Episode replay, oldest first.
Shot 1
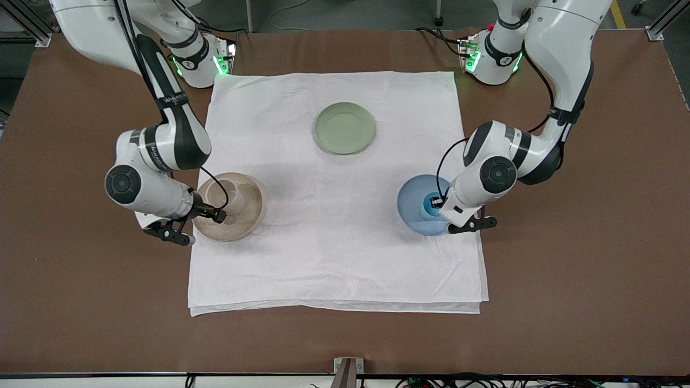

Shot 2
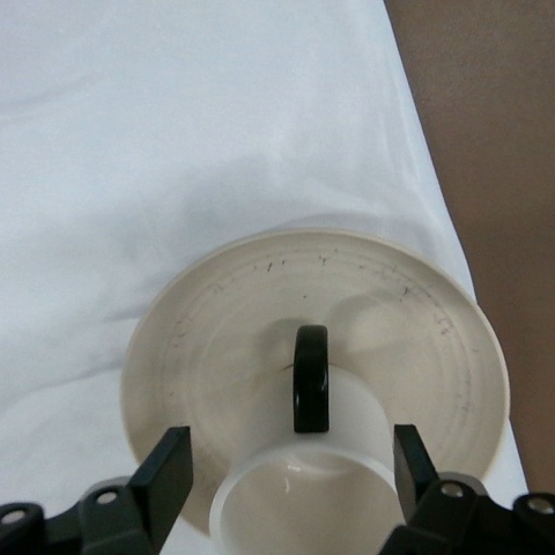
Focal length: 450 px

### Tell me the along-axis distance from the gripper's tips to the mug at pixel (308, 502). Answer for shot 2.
111mm

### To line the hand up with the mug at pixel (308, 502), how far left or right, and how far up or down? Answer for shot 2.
3mm to the right, 97mm down

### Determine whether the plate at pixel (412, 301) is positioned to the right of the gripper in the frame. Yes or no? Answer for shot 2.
Yes

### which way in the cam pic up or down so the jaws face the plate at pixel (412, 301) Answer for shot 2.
Up

